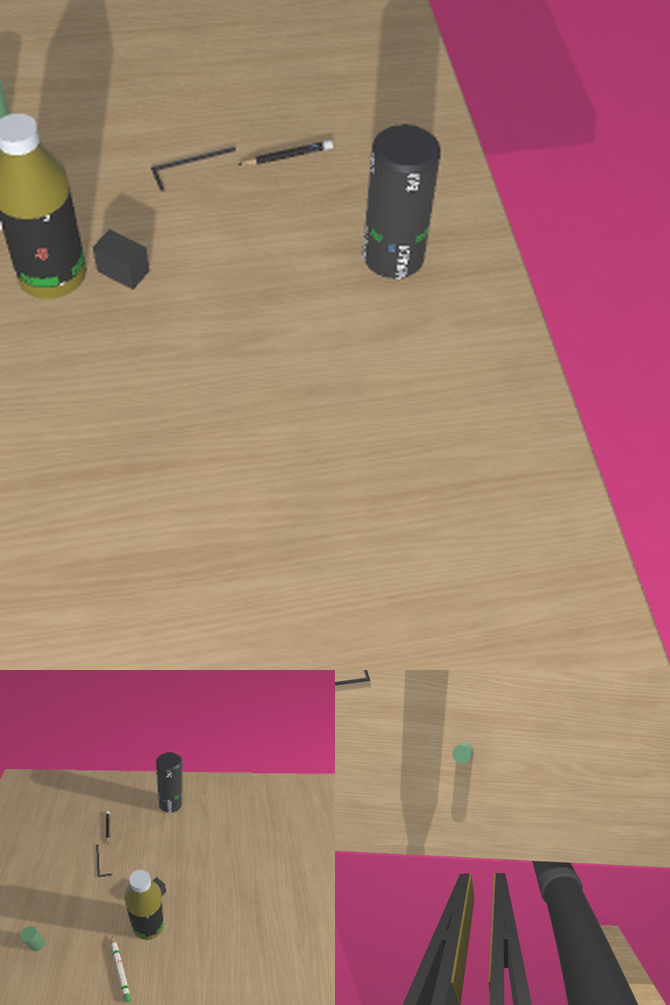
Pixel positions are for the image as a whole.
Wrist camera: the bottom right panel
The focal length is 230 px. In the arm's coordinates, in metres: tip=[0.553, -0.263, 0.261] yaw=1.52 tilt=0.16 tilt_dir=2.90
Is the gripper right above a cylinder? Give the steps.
Cylinder: at (463, 753)
Where the gripper would land: (492, 769)
Offset right in the image ≈ -0.043 m
Offset up in the image ≈ 0.031 m
Image right, in the arm's axes = (cos(yaw), sin(yaw)) = (cos(1.52), sin(1.52)) = (0.051, 0.999)
Image up, in the arm's axes = (-sin(yaw), cos(yaw)) = (-0.999, 0.051)
Move = offset right × image right + offset up × image up = -0.043 × (0.051, 0.999) + 0.031 × (-0.999, 0.051) = (-0.033, -0.041) m
Goal = tip + move = (0.553, -0.263) + (-0.033, -0.041) = (0.520, -0.304) m
Length of the move = √((-0.033)² + (-0.041)²) = 0.053 m
Lined up (within 0.02 m)? 0.053 ≥ 0.02, so no
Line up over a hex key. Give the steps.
Hex key: at (345, 681)
Where the gripper would land: (492, 769)
Offset right in the image ≈ -0.208 m
Offset up in the image ≈ 0.125 m
Image right, in the arm's axes = (cos(yaw), sin(yaw)) = (cos(1.52), sin(1.52)) = (0.051, 0.999)
Image up, in the arm's axes = (-sin(yaw), cos(yaw)) = (-0.999, 0.051)
Move = offset right × image right + offset up × image up = -0.208 × (0.051, 0.999) + 0.125 × (-0.999, 0.051) = (-0.135, -0.201) m
Goal = tip + move = (0.553, -0.263) + (-0.135, -0.201) = (0.418, -0.464) m
Length of the move = √((-0.135)² + (-0.201)²) = 0.242 m
Lined up already (within 0.02 m)? 0.242 ≥ 0.02, so no
